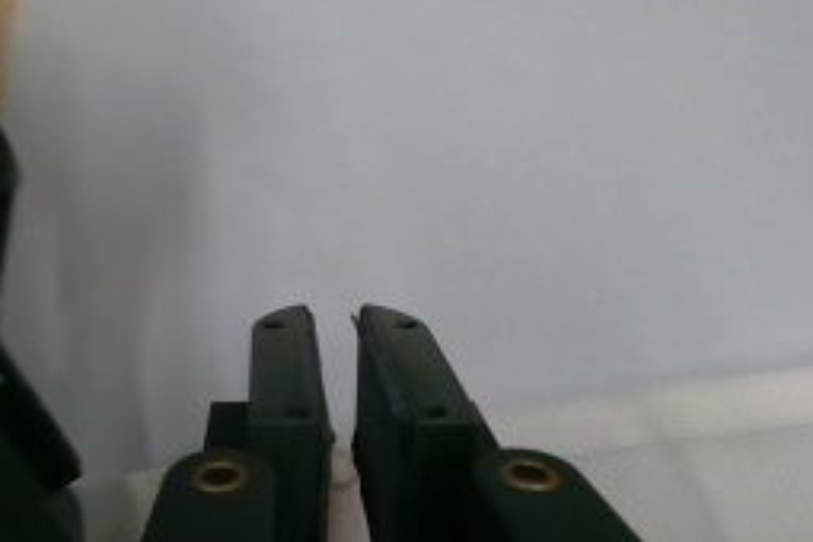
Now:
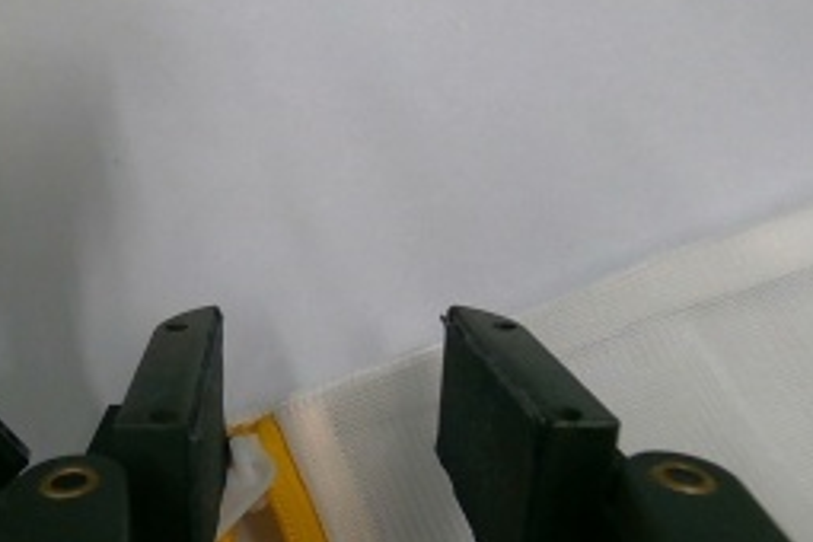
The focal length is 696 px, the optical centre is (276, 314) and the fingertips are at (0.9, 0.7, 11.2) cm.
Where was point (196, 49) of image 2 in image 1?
[279, 97]
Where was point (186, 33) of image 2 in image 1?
[272, 79]
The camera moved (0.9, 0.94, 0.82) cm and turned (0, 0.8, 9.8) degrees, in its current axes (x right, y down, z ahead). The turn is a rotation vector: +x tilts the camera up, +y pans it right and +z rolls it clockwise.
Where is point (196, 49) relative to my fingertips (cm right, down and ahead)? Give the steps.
In image 1: (279, 97)
Lens distortion: small
With the camera's turn undone = (279, 97) rotated by (0, -0.8, -9.8) degrees = (232, 100)
Disparity in y = 100 - 49 = 51 px
Pixels from centre = 100 - 314 = -214 px
Depth = (focal length · move down - pixels from centre · move ahead) / disparity = (696 · 0.94 - (-214) · 0.82) / 51 = (654.24 - (-175.48)) / 51 = 829.72 / 51 = 16.3 cm
Right of the camera = (x - centre x) · depth / focal length = (196 - 276) · 16.3 / 696 = -1.9 cm
Down from the camera = (y - centre y) · depth / focal length = (49 - 314) · 16.3 / 696 = -6.2 cm
Offset = (right, down, depth) - fingertips = (-1.9, -6.2, 16.3) - (0.9, 0.7, 11.2) = (-2.8, -6.9, 5.1) cm
Between the fingers? no
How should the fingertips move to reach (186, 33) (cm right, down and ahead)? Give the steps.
In image 1: (272, 79)
Lens distortion: small
With the camera's turn undone = (272, 79) rotated by (0, -0.8, -9.8) degrees = (222, 84)
Disparity in y = 84 - 33 = 51 px
Pixels from centre = 84 - 314 = -230 px
Depth = (focal length · move down - pixels from centre · move ahead) / disparity = (696 · 0.94 - (-230) · 0.82) / 51 = (654.24 - (-188.6)) / 51 = 842.84 / 51 = 16.5 cm
Right of the camera = (x - centre x) · depth / focal length = (186 - 276) · 16.5 / 696 = -2.1 cm
Down from the camera = (y - centre y) · depth / focal length = (33 - 314) · 16.5 / 696 = -6.7 cm
Offset = (right, down, depth) - fingertips = (-2.1, -6.7, 16.5) - (0.9, 0.7, 11.2) = (-3.0, -7.4, 5.3) cm
Between the fingers? no
